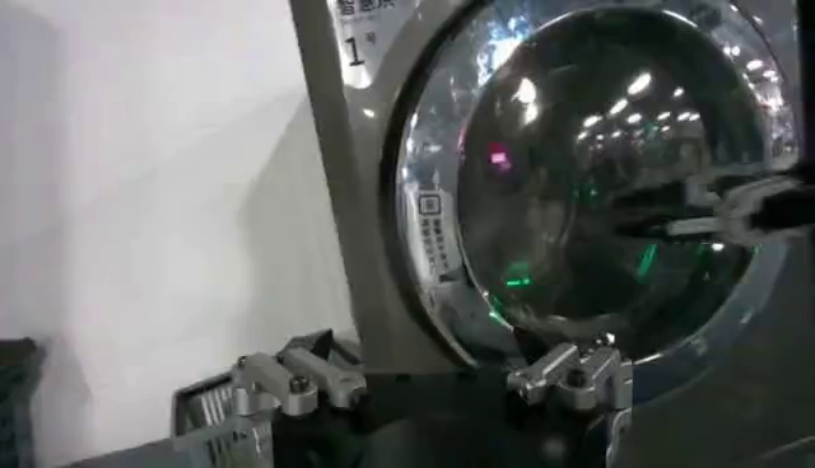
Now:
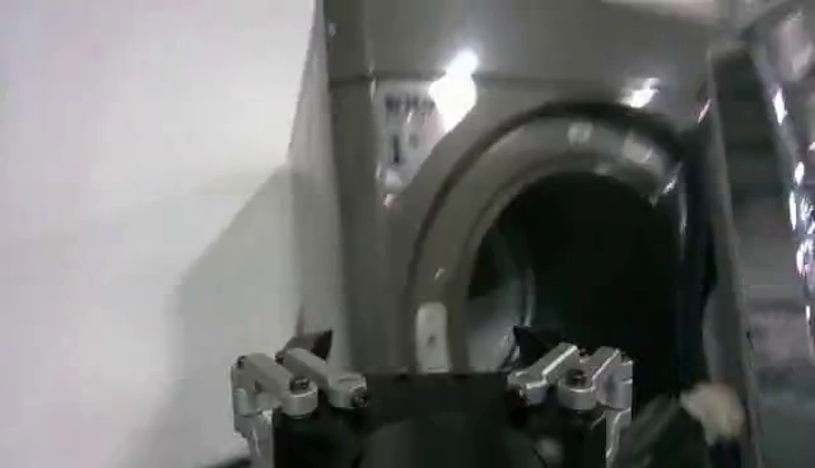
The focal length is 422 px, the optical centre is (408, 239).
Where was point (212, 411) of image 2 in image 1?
[289, 308]
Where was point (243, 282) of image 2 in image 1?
[297, 197]
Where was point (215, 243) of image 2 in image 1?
[267, 164]
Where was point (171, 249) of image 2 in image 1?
[231, 174]
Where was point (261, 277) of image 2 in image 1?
[312, 190]
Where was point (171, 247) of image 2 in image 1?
[230, 172]
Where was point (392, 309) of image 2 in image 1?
[369, 202]
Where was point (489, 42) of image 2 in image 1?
out of view
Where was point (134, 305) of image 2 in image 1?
[211, 226]
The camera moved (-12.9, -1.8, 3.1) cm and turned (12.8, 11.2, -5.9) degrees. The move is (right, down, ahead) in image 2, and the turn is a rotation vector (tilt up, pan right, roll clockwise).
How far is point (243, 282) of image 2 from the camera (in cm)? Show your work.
Same point in image 1: (297, 197)
Lens distortion: small
With the camera's turn undone = (297, 197) rotated by (-12.8, -11.2, 5.9) degrees = (203, 276)
Parallax in x = 203 - 243 = -40 px
Pixels from centre = 203 - 408 = -205 px
Depth = (focal length * move right - pixels from centre * move ahead) / parallax = (422 * (-12.9) - (-205) * 3.1) / (-40) = (-5443.8 - (-635.5)) / (-40) = -4808.3 / (-40) = 120.2 cm
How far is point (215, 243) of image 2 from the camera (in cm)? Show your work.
Same point in image 1: (267, 164)
Lens distortion: small
With the camera's turn undone = (267, 164) rotated by (-12.8, -11.2, 5.9) degrees = (176, 237)
Parallax in x = 176 - 215 = -39 px
Pixels from centre = 176 - 408 = -232 px
Depth = (focal length * move right - pixels from centre * move ahead) / parallax = (422 * (-12.9) - (-232) * 3.1) / (-39) = (-5443.8 - (-719.2)) / (-39) = -4724.6 / (-39) = 121.1 cm
